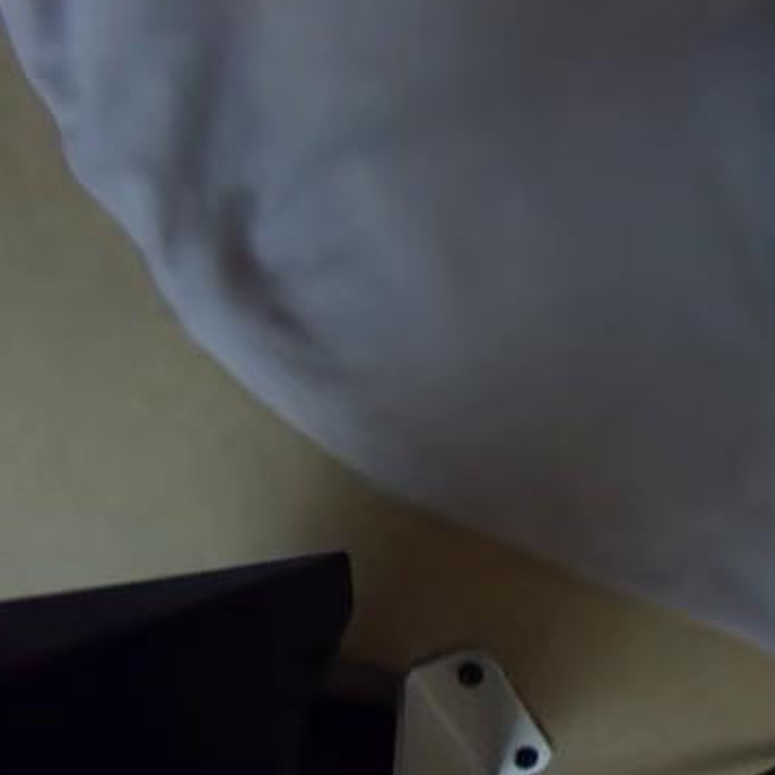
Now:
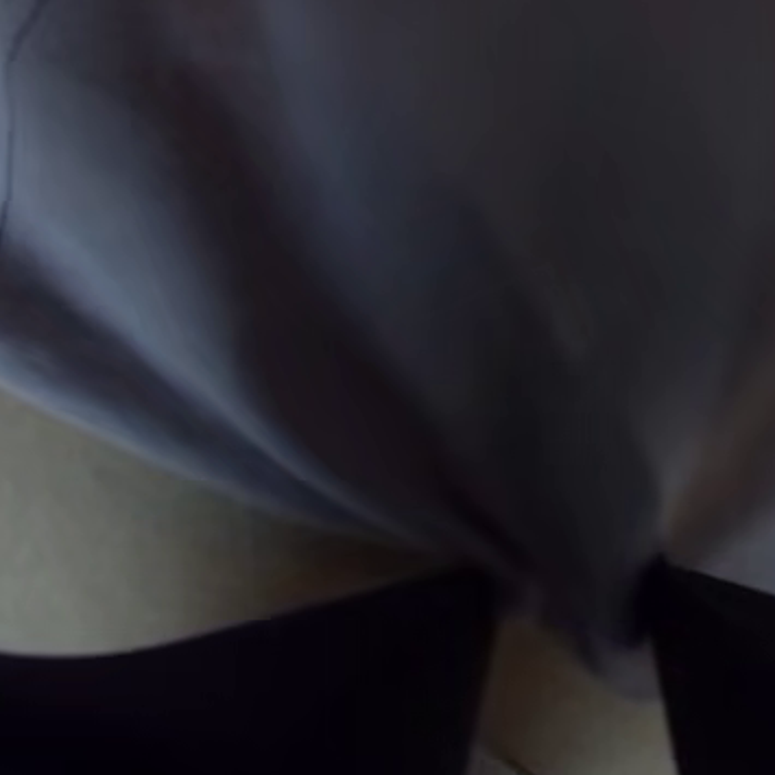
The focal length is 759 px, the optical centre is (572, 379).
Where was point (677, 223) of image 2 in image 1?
[666, 319]
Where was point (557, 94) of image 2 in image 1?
[624, 253]
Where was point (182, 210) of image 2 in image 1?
[438, 271]
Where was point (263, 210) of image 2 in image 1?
[481, 281]
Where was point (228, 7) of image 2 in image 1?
[486, 179]
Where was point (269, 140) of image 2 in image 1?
[492, 248]
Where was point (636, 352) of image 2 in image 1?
[639, 381]
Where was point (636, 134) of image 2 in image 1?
[654, 275]
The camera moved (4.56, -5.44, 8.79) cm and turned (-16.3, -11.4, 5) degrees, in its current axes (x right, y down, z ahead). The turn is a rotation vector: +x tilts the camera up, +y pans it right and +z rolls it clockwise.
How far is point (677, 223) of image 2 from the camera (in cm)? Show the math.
Same point in image 1: (666, 319)
Lens distortion: small
Corrected for the turn = (666, 319) rotated by (16.3, 11.4, -5) degrees = (822, 65)
Parallax in y = 65 − 223 = -158 px
Pixels from centre = 65 − 379 = -314 px
Depth = (focal length × move down − pixels from centre × move ahead) / parallax = (759 × (-5.44) − (-314) × 8.79) / (-158) = (-4128.96 − (-2760.06)) / (-158) = -1368.9 / (-158) = 8.7 cm
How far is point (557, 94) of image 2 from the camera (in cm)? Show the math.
Same point in image 1: (624, 253)
Lens distortion: too large to triangulate
Depth ≈ 8.0 cm
